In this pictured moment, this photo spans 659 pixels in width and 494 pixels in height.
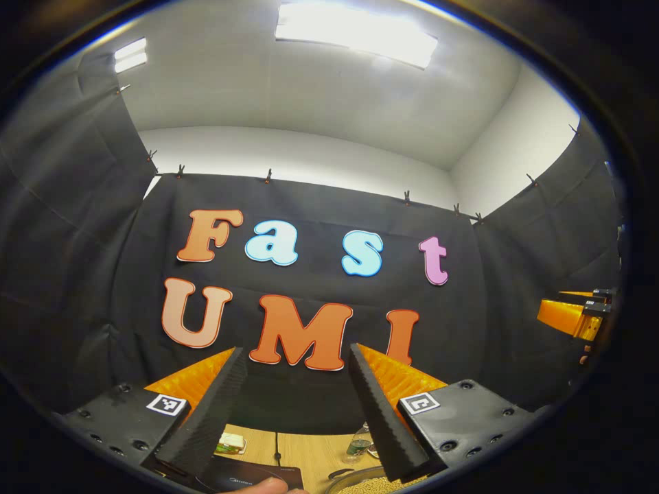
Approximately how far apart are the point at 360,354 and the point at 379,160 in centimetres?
269.2

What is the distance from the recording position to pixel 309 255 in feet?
2.952

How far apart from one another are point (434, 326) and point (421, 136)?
2383 mm

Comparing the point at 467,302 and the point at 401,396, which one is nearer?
the point at 401,396

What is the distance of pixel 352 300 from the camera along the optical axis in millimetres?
800

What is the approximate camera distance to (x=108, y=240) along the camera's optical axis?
59.5cm

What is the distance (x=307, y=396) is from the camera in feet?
2.027

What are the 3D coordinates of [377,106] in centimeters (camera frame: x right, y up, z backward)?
(59.2, 168.3, -183.7)

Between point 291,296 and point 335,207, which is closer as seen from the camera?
point 291,296

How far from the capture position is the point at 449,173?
2.541 meters

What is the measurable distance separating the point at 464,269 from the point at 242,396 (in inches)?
43.33

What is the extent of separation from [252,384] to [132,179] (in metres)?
1.302

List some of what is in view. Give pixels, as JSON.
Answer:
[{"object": "small bottle", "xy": [360, 442]}, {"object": "pot", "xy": [364, 484]}, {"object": "dark induction cooktop", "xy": [244, 473]}, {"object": "wooden bench", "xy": [299, 449]}, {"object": "dark handle stub", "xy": [338, 473]}]

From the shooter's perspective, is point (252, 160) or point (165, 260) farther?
point (252, 160)

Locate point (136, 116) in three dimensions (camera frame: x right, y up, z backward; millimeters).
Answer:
(-2836, 2398, -1706)

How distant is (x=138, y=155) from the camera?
0.783 m

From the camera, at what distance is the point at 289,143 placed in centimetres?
233.7

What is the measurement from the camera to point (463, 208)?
7.382 feet
